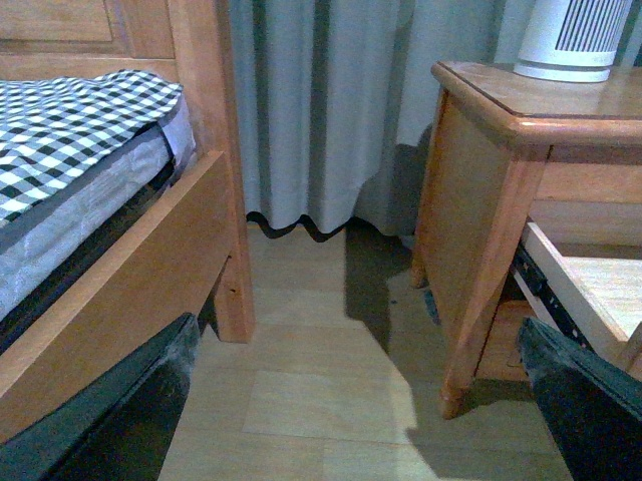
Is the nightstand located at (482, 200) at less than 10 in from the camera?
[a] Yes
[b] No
[b]
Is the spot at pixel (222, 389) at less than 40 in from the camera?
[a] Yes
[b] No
[a]
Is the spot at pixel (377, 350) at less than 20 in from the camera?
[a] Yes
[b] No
[b]
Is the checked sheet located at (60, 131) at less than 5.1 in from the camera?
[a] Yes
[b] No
[b]
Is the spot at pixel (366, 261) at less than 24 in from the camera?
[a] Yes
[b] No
[b]
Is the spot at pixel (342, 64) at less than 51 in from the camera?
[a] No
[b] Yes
[b]
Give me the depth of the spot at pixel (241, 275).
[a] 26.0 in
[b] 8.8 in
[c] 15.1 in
[a]
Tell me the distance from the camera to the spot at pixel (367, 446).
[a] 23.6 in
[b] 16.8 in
[a]
